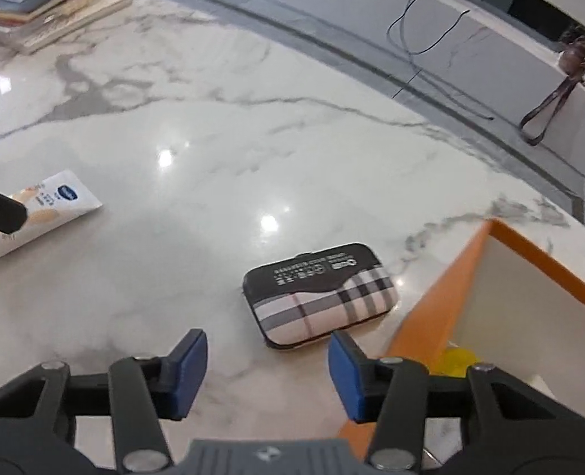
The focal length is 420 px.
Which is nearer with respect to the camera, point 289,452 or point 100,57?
point 289,452

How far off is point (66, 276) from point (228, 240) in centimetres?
12.5

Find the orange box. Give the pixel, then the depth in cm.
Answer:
[553, 288], 22.1 cm

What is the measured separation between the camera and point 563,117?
4.367ft

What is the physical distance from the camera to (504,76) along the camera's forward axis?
4.513ft

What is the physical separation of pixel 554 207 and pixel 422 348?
15.29 inches

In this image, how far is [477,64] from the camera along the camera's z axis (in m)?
1.405

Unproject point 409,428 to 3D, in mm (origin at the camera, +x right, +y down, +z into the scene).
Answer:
(21, 33, 66)

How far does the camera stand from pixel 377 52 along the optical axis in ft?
5.099

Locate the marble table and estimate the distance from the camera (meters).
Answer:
(221, 131), 0.397 meters

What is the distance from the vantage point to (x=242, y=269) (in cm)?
30.5

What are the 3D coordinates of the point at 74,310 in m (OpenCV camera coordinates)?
(-0.145, 0.049, 0.254)

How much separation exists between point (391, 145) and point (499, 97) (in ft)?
4.212

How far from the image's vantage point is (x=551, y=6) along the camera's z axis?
130.8 centimetres

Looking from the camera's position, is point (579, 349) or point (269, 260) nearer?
point (579, 349)

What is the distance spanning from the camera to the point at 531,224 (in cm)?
42.5

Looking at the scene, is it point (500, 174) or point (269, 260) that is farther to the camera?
point (500, 174)

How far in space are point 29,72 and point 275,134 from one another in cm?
30.8

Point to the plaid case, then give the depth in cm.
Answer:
(320, 299), 27.8 cm

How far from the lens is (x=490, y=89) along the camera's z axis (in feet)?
4.716
